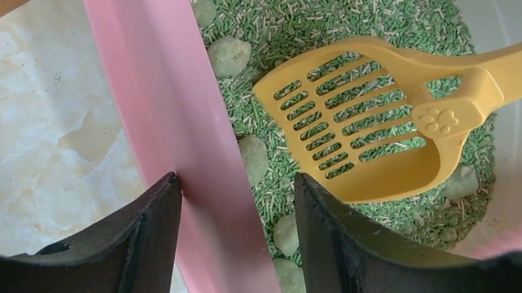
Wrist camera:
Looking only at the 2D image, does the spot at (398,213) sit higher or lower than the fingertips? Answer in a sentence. The spot at (398,213) is lower in the 2D image.
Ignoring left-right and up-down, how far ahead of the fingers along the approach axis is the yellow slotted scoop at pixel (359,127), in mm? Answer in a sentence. The axial distance from the jaws to the yellow slotted scoop at pixel (359,127) is 75 millimetres.
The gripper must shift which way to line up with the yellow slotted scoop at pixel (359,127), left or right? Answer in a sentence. Relative to the gripper, the yellow slotted scoop at pixel (359,127) is on the right.
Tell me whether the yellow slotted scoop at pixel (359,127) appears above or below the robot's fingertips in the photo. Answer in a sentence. In the photo, the yellow slotted scoop at pixel (359,127) is above the robot's fingertips.
